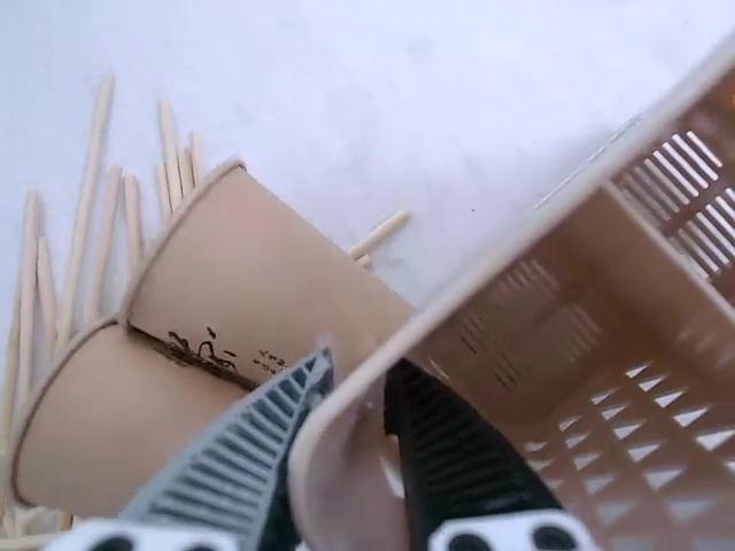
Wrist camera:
the surface at x=400, y=115 depth value	209 mm
estimated depth of the surface at x=60, y=253	225 mm
the surface at x=380, y=117 camera depth	208 mm
the surface at x=550, y=162 distance to camera	210 mm
lens-to-surface at x=264, y=41 distance	207 mm
the surface at x=550, y=162–the surface at x=264, y=41 distance	124 mm
the surface at x=369, y=209 depth value	212 mm
